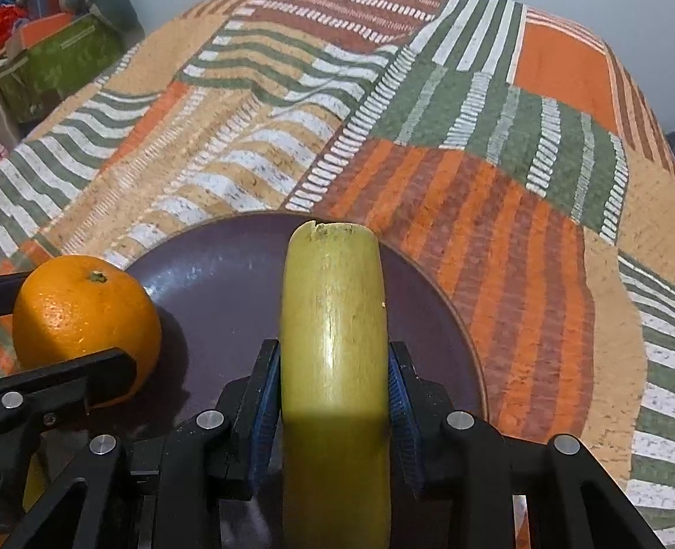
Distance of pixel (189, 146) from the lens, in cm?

approx. 24.1 cm

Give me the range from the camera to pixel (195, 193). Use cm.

approx. 20.1 cm

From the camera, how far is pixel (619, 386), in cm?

approx. 12.6 cm

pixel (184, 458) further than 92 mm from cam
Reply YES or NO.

NO

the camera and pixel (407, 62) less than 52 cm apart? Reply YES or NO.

YES

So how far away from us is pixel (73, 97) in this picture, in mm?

approx. 294 mm

